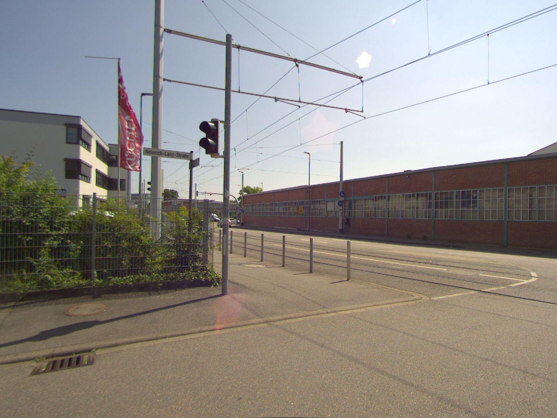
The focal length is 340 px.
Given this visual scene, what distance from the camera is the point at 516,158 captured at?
2030 cm

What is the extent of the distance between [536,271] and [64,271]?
1163cm

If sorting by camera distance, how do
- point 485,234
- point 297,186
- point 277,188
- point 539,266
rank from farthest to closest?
point 277,188
point 297,186
point 485,234
point 539,266

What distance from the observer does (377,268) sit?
32.5 ft

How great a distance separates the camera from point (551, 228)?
18.7 metres

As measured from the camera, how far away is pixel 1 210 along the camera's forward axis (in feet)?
18.6

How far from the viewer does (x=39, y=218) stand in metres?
6.04

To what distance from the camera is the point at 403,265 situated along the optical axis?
10464 mm

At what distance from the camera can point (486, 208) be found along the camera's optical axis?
22096 mm

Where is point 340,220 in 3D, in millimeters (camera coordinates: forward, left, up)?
(35757, -6562, -1192)

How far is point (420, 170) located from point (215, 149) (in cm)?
2382

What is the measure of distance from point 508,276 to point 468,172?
16697 mm

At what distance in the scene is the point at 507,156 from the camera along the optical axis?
67.8ft

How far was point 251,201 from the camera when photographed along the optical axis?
6124 cm

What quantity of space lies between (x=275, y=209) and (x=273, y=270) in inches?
1675

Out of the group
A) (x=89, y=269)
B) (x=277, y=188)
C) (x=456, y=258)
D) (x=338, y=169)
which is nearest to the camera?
(x=89, y=269)

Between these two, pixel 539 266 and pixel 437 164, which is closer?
pixel 539 266

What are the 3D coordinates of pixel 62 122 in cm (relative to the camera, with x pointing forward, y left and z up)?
(3557, 2179, 845)

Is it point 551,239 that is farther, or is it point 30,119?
point 30,119

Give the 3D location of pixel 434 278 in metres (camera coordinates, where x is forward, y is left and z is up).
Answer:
(8.25, -3.83, -1.64)

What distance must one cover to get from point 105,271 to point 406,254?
36.6 feet

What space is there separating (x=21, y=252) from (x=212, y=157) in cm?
356

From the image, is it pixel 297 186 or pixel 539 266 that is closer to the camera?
pixel 539 266
